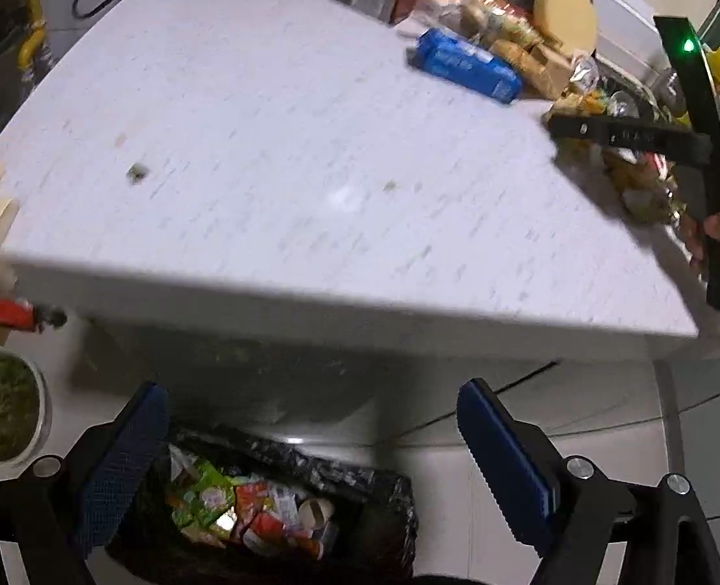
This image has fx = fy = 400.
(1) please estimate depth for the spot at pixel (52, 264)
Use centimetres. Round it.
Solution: 12 centimetres or so.
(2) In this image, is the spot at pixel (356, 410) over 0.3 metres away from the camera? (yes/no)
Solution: yes
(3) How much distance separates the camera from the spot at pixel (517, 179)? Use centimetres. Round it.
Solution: The camera is 23 centimetres from the spot at pixel (517, 179).
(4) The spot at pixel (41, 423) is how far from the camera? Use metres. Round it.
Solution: The depth is 0.60 metres.
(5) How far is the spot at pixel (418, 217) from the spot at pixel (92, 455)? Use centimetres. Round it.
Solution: I get 16 centimetres.
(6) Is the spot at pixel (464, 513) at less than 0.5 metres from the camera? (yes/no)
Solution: no
